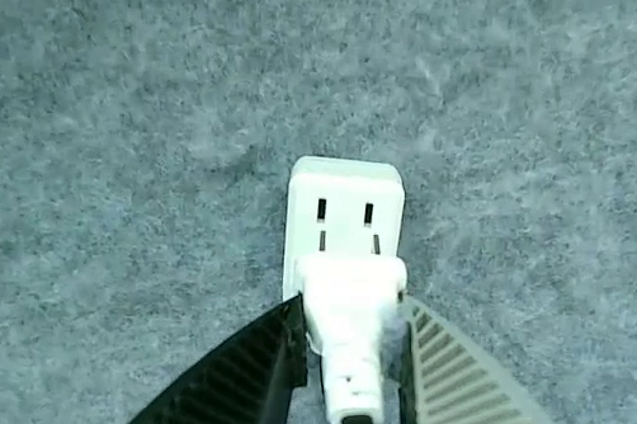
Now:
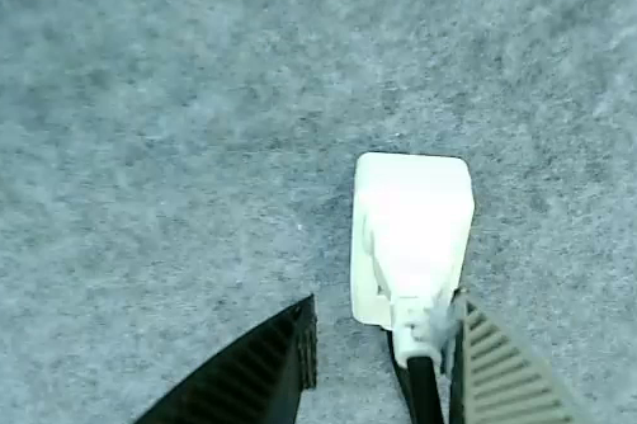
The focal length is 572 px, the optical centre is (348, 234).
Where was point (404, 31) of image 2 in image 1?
[260, 220]
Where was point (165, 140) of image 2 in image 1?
[56, 303]
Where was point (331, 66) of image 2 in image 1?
[202, 245]
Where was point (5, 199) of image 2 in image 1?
out of view
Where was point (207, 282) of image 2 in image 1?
out of view
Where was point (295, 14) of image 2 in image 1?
[171, 204]
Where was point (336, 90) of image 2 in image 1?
[206, 265]
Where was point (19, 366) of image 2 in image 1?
out of view
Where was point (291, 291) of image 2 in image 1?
out of view
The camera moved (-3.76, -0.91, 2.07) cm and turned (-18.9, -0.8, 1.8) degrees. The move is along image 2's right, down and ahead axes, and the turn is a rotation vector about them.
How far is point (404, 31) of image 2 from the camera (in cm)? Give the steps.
In image 1: (260, 220)
Lens distortion: small
Corrected for the turn = (260, 220) rotated by (18.9, 0.8, -1.8) degrees = (259, 26)
Disparity in x = 259 - 404 = -145 px
Pixels from centre = 259 - 348 = -89 px
Depth = (focal length * move right - pixels from centre * move ahead) / disparity = (572 * (-3.76) - (-89) * 2.07) / (-145) = (-2150.72 - (-184.23)) / (-145) = -1966.49 / (-145) = 13.6 cm
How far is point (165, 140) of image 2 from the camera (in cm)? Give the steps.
In image 1: (56, 303)
Lens distortion: small
Corrected for the turn = (56, 303) rotated by (18.9, 0.8, -1.8) degrees = (62, 122)
Disparity in x = 62 - 165 = -103 px
Pixels from centre = 62 - 348 = -286 px
Depth = (focal length * move right - pixels from centre * move ahead) / disparity = (572 * (-3.76) - (-286) * 2.07) / (-103) = (-2150.72 - (-592.02)) / (-103) = -1558.7 / (-103) = 15.1 cm
